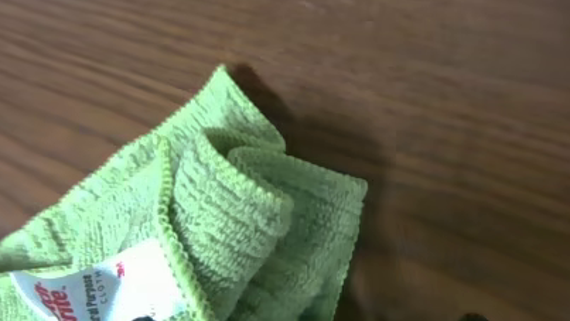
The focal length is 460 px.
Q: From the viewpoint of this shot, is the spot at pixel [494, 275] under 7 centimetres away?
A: no
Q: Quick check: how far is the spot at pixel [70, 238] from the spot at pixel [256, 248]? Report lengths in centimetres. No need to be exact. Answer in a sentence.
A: A string stretched from the spot at pixel [70, 238] to the spot at pixel [256, 248] would measure 10 centimetres.
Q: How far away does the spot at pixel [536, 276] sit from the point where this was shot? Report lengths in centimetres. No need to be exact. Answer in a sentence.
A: The spot at pixel [536, 276] lies at roughly 15 centimetres from the camera.
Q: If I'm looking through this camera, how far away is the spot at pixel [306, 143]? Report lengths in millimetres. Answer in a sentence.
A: The distance between the lens and the spot at pixel [306, 143] is 178 millimetres.
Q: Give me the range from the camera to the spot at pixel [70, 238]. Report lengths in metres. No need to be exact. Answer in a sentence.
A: Relative to the camera, the spot at pixel [70, 238] sits at a depth of 0.19 metres.
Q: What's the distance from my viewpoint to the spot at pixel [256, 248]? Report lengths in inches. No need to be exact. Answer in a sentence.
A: Looking through the camera, the spot at pixel [256, 248] is about 5 inches away.
